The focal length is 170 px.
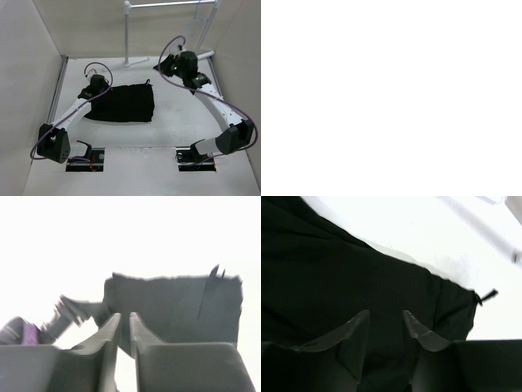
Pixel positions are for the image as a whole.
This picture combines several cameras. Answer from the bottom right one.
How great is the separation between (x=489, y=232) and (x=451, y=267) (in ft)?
0.564

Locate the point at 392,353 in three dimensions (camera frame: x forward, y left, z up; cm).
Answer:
(27.9, -0.2, -10.1)

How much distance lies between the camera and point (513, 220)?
48.5 cm

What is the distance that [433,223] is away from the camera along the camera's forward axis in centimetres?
34.0

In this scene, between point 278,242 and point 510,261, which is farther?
point 510,261

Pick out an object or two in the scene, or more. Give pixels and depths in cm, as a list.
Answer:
- black fabric (320, 272): 22.9 cm

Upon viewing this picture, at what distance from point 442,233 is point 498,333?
36.6cm

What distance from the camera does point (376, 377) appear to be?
0.925 ft

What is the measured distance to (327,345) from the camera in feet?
0.237

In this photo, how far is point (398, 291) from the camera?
279 mm

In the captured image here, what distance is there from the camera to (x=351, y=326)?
0.102m

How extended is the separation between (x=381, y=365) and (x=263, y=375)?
26.6 cm

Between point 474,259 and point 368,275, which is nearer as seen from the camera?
point 368,275

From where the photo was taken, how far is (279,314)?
206mm

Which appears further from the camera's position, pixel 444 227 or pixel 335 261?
pixel 444 227

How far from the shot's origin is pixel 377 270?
0.861 ft

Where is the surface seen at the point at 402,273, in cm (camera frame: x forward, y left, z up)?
(28.1, -1.8, 3.4)

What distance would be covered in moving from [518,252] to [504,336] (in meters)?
0.266
